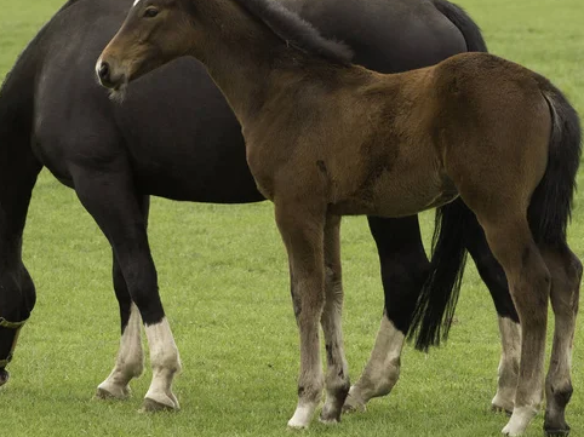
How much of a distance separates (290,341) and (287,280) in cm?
359

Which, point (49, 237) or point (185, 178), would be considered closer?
point (185, 178)

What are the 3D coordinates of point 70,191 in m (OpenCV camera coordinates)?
(-2.41, -0.29, 28.04)

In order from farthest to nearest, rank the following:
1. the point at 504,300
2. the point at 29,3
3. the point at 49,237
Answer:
1. the point at 29,3
2. the point at 49,237
3. the point at 504,300

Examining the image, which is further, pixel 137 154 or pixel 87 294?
pixel 87 294

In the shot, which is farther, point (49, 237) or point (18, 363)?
point (49, 237)

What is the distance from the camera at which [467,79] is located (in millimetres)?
11762

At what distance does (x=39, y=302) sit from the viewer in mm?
20033

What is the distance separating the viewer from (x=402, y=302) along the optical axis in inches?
567

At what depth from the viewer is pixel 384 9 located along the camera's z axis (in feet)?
47.8

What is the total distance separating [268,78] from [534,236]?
70.9 inches

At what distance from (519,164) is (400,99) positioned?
866 millimetres

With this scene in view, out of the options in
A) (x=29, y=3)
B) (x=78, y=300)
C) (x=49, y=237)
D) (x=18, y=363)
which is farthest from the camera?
(x=29, y=3)

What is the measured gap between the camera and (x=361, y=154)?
12.3m

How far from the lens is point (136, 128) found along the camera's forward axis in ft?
47.2

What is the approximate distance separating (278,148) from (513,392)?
2.21m

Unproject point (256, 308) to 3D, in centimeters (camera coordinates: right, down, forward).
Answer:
(-28, 69, 1981)

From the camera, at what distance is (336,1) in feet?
47.8

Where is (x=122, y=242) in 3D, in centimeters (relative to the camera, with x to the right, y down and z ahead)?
(-94, 13, 1427)

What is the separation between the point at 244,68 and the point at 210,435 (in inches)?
73.6

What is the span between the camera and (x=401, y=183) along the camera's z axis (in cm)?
1207

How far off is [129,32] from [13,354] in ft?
15.0

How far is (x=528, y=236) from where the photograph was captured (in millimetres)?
11628
